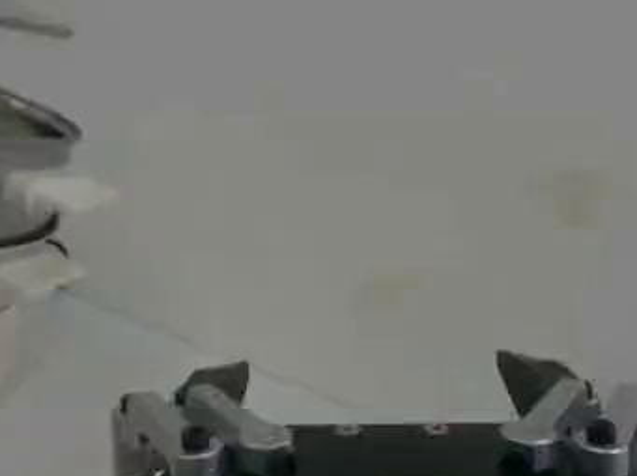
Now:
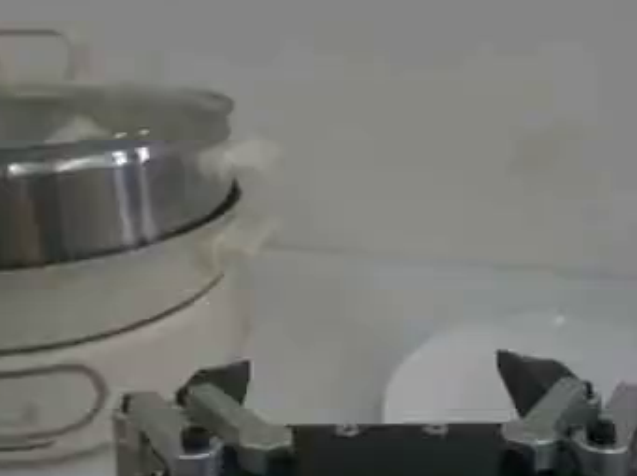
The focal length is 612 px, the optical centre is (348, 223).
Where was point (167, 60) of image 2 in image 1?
[57, 79]
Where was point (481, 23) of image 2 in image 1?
[369, 156]
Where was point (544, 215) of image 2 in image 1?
[374, 357]
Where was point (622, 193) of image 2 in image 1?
[451, 358]
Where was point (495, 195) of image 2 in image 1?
[335, 322]
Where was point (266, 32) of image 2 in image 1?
[166, 90]
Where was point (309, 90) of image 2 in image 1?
[188, 159]
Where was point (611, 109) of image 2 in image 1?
[462, 276]
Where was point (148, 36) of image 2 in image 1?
[47, 49]
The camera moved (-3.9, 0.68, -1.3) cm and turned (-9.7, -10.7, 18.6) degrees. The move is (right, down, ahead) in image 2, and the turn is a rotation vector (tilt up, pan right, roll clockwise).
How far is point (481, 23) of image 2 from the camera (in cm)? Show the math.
Match in image 1: (369, 156)
Lens distortion: small
With the camera's turn undone = (369, 156) rotated by (9.7, 10.7, -18.6) degrees = (445, 25)
Disparity in x = 445 - 481 = -36 px
Pixels from centre = 445 - 348 = 97 px
Depth = (focal length × move right - pixels from centre × move ahead) / disparity = (612 × (-3.9) - 97 × (-1.3)) / (-36) = (-2386.8 - (-126.1)) / (-36) = -2260.7 / (-36) = 62.8 cm
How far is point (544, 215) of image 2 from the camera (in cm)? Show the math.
Match in image 1: (374, 357)
Lens distortion: small
With the camera's turn undone = (374, 357) rotated by (9.7, 10.7, -18.6) degrees = (513, 221)
Disparity in x = 513 - 544 = -31 px
Pixels from centre = 513 - 348 = 165 px
Depth = (focal length × move right - pixels from centre × move ahead) / disparity = (612 × (-3.9) - 165 × (-1.3)) / (-31) = (-2386.8 - (-214.5)) / (-31) = -2172.3 / (-31) = 70.1 cm
